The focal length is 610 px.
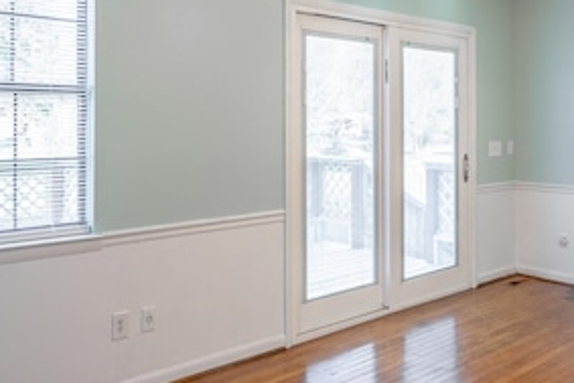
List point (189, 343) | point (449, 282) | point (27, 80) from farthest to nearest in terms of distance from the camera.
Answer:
point (449, 282) → point (189, 343) → point (27, 80)

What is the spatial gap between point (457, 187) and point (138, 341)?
2731mm

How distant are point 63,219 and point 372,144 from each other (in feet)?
6.78

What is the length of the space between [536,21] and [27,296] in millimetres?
4398

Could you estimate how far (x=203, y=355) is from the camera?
3.56 m

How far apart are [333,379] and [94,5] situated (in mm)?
2291

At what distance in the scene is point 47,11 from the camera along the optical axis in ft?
9.65

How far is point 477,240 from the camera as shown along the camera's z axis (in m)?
5.03

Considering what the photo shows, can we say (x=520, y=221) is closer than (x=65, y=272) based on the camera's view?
No

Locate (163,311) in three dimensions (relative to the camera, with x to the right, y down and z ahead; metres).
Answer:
(-0.63, 0.61, 3.38)

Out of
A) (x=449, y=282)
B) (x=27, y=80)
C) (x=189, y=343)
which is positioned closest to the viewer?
(x=27, y=80)

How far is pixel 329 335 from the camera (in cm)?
408

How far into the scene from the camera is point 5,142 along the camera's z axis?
114 inches

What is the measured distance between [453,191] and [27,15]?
3307 mm

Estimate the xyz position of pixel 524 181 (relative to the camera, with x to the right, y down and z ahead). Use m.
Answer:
(2.14, -0.10, 5.30)

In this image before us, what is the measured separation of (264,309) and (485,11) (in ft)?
10.1

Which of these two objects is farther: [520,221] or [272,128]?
[520,221]

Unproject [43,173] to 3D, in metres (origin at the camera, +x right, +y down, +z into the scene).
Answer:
(-1.12, -0.10, 2.99)

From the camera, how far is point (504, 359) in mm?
3558

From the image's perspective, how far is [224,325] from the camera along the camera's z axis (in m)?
3.62

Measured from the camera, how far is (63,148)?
3.04 meters

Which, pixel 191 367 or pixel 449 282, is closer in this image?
pixel 191 367

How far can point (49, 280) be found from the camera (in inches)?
118
